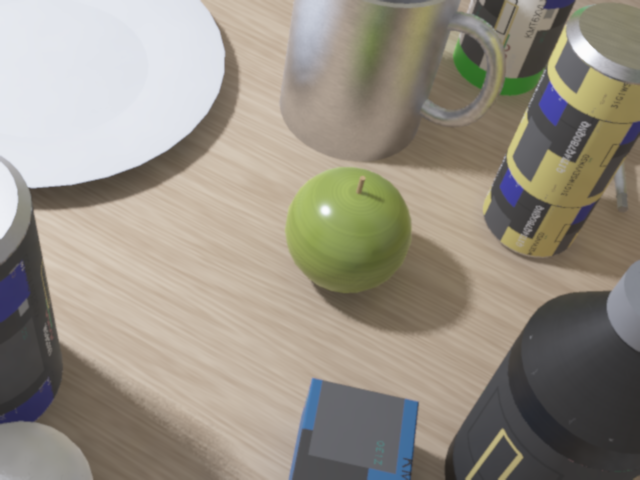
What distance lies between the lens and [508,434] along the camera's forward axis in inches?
12.35

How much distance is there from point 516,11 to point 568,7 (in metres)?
0.032

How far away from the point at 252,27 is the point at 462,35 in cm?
13.3

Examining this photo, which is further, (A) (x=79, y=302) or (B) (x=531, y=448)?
(A) (x=79, y=302)

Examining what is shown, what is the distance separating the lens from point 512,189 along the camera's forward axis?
43.7 cm

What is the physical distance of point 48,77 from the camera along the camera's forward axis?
0.488 m

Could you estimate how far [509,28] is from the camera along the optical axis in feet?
1.648

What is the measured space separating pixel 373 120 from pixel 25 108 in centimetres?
19.2

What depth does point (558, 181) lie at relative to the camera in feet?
1.355

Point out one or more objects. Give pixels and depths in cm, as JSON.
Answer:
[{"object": "can", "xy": [570, 134], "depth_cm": 39.1}]

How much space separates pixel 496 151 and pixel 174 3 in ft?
0.714

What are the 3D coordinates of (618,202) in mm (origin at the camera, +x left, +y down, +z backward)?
(-170, -21, -487)

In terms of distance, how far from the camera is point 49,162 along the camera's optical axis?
0.441 m

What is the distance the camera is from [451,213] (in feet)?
1.560

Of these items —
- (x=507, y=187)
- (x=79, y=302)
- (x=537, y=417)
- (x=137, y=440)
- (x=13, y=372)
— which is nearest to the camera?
(x=537, y=417)

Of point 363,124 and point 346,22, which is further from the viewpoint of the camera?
point 363,124

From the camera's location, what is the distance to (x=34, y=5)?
20.61 inches

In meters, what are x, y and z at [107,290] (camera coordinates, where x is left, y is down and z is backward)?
(0.103, 0.024, -0.414)
